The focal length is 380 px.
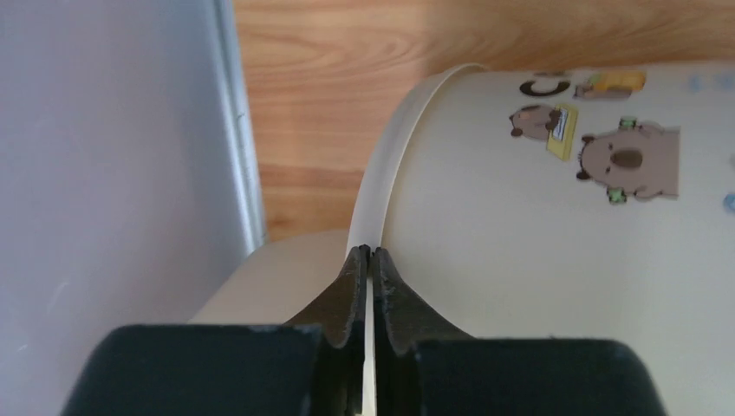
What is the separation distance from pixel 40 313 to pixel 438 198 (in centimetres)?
26.0

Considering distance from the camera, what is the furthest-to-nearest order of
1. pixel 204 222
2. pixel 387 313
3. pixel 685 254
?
pixel 204 222, pixel 685 254, pixel 387 313

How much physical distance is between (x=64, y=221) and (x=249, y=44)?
0.202 m

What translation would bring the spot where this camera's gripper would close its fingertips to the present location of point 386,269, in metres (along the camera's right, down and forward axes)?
(0.005, 0.000, -0.034)

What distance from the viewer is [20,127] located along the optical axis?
8.41 inches

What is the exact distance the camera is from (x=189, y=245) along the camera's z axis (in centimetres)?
35.6

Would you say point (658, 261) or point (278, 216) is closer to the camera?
point (658, 261)

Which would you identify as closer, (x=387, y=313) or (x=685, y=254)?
(x=387, y=313)

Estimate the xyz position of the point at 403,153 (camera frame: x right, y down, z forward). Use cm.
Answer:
(1.1, -2.1, 13.9)

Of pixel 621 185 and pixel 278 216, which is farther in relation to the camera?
pixel 278 216

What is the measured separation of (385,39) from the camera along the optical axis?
0.309m

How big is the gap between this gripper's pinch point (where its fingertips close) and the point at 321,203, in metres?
0.235

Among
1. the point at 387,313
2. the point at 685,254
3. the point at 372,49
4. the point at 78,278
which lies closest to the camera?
the point at 387,313

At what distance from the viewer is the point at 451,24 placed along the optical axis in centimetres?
29.5

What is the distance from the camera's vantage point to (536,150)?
0.128 m

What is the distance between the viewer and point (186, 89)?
1.093 ft

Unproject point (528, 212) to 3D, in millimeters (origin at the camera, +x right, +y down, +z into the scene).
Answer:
(50, 0, 121)

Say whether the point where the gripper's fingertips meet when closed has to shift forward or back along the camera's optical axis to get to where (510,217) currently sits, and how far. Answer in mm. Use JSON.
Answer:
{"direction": "back", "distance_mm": 27}

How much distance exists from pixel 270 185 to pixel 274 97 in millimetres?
87

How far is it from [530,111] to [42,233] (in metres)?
0.282

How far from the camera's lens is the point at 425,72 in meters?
0.312

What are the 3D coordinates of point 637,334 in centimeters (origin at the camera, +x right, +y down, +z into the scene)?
(7.4, 3.5, 10.4)

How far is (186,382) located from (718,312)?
131mm

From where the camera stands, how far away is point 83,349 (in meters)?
0.261

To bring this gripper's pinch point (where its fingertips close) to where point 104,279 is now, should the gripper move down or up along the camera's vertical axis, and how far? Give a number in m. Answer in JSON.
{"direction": "down", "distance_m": 0.033}

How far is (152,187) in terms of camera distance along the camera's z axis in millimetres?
308

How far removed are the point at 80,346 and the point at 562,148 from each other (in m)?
0.320
